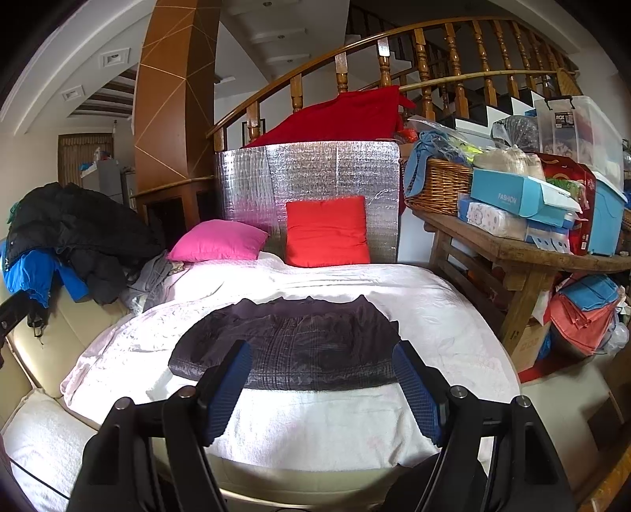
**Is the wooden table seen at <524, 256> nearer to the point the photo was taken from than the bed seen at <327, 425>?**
nope

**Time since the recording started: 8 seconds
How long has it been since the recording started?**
It has been 8 seconds since the recording started.

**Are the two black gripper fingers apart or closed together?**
The gripper fingers are open and apart.

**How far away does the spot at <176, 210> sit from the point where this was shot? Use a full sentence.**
From where the picture was taken, the spot at <176, 210> is about 108.3 cm away.

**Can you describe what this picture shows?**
A gripper reaches toward a bed with a white sheet, cushions and a dark folded item on it, beside a cluttered wooden table and a curving staircase.

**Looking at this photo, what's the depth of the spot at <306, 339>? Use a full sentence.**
The z-distance from the camera to the spot at <306, 339> is 50.4 cm.

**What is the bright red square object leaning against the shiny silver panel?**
A red cushion

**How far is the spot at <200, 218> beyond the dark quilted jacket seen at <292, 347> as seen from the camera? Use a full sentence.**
The camera's distance to the spot at <200, 218> is greater than its distance to the dark quilted jacket seen at <292, 347> by 68.5 cm.

